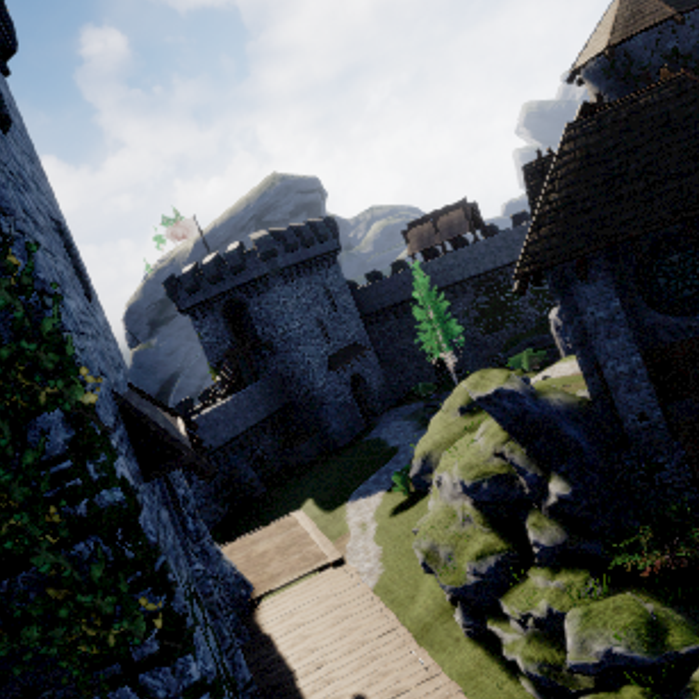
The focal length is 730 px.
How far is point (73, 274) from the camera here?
12630 millimetres

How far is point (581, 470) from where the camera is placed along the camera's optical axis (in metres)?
19.5

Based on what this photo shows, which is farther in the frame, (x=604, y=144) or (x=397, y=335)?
(x=397, y=335)

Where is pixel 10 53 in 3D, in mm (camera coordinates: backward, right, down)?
(-16745, -8054, -7008)

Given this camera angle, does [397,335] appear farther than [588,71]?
Yes

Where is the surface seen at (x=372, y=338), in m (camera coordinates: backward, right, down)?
(-69.14, 1.98, -1.12)

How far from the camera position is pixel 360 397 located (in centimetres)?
6234

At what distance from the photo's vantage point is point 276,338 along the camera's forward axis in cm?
5676

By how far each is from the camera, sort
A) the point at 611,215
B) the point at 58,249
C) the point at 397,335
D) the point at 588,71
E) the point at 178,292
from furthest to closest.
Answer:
the point at 397,335
the point at 178,292
the point at 588,71
the point at 611,215
the point at 58,249

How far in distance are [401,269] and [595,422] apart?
5090 cm

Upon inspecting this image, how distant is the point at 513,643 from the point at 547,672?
4.60 ft

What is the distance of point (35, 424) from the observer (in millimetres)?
7758

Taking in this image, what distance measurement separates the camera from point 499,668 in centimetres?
1979

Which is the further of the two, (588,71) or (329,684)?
(588,71)

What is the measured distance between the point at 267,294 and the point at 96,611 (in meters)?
48.9

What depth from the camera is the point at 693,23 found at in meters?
27.2

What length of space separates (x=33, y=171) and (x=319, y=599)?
10290 mm

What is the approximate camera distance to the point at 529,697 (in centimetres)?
1841

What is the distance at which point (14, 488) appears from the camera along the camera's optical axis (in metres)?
7.59

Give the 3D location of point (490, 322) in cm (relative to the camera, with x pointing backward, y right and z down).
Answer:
(-6347, 1198, -239)

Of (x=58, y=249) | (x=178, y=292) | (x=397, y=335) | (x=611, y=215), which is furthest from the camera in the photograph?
(x=397, y=335)

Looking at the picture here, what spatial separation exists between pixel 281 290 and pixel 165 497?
44.4 m

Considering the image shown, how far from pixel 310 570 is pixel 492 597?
589cm
